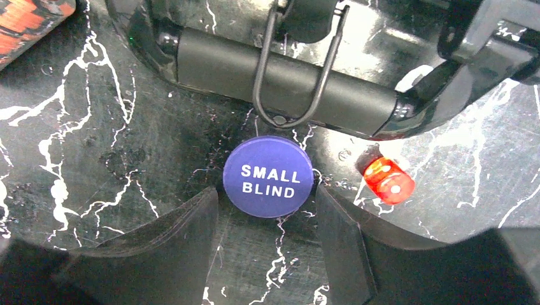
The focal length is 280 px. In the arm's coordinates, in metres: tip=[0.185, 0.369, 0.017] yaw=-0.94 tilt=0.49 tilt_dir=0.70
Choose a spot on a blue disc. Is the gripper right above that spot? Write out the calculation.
Blue disc: pixel (269, 168)
Where the gripper would land: (255, 188)
Gap right in the picture: about 0.008 m
Gap up in the picture: about 0.018 m
Picture right, in the arm's axes = (cos(yaw), sin(yaw)) = (cos(-0.94), sin(-0.94)) = (0.590, -0.808)
Picture up, in the arm's axes = (-sin(yaw), cos(yaw)) = (0.808, 0.590)
Move = gap right * picture right + gap up * picture up = 0.008 * (0.590, -0.808) + 0.018 * (0.808, 0.590) = (0.019, 0.004) m
Target = tip + move = (0.185, 0.369) + (0.019, 0.004) = (0.204, 0.373) m
Distance to move = sqrt(0.019^2 + 0.004^2) = 0.019 m
Lined up (within 0.02 m)? 0.019 < 0.02, so yes
